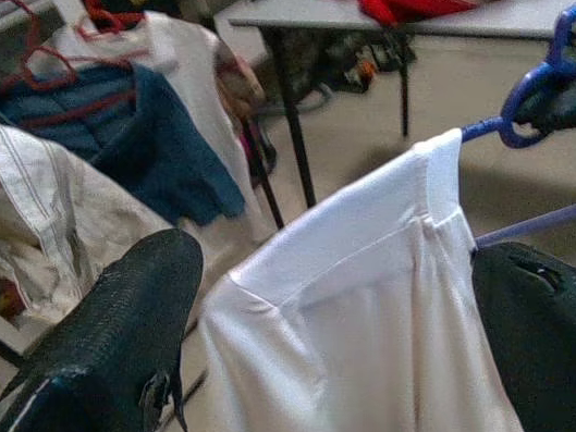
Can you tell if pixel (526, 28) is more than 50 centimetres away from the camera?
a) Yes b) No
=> a) Yes
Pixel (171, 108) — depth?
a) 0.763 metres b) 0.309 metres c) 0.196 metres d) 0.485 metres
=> a) 0.763 metres
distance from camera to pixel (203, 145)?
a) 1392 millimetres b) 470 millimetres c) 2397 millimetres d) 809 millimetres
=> d) 809 millimetres
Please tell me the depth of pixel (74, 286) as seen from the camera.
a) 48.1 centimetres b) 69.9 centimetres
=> b) 69.9 centimetres
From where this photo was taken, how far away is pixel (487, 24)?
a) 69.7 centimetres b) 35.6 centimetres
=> a) 69.7 centimetres
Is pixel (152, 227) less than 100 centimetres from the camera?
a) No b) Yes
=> b) Yes
